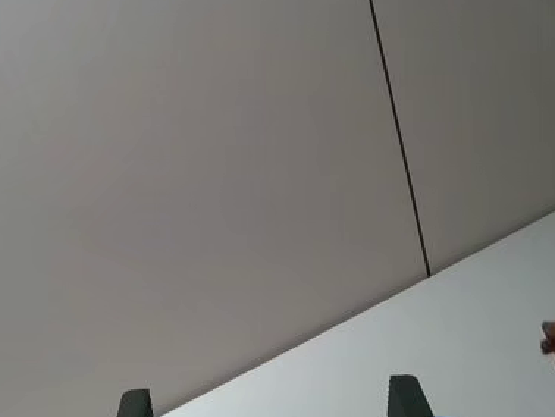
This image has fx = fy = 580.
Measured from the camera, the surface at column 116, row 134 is 51.3 cm away.
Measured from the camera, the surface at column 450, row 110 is 67.8 cm away.
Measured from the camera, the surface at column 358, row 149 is 63.4 cm away.
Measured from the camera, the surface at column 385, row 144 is 64.9 cm away.
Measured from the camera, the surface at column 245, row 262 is 59.5 cm away.
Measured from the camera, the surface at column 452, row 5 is 65.0 cm away.
